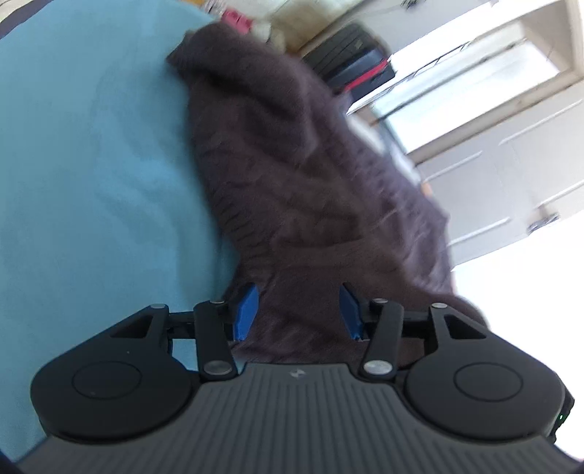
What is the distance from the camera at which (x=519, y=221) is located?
1.35m

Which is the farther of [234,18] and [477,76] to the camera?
[477,76]

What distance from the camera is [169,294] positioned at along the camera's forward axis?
0.537ft

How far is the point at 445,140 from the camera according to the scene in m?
1.87

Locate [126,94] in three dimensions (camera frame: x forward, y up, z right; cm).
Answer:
(17.7, 11.7, -14.4)

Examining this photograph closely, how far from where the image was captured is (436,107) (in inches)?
94.10

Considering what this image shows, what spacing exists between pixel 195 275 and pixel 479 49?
3.12 metres

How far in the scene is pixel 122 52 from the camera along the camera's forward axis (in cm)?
17.7

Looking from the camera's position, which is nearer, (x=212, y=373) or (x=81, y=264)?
(x=212, y=373)

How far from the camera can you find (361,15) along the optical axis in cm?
129.3

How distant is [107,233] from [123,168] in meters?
0.05

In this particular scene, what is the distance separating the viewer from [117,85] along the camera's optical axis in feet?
0.56

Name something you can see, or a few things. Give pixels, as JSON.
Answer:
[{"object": "dark purple knitted garment", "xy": [292, 175]}]

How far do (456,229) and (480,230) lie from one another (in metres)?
0.18

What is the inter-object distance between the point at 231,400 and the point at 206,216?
0.17 meters

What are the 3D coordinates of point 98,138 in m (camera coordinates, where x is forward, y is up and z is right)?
(0.153, 0.069, -0.146)

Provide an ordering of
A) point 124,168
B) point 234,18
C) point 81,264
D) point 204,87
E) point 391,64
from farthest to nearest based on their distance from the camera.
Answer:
1. point 234,18
2. point 391,64
3. point 204,87
4. point 124,168
5. point 81,264

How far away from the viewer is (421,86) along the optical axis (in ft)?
7.46
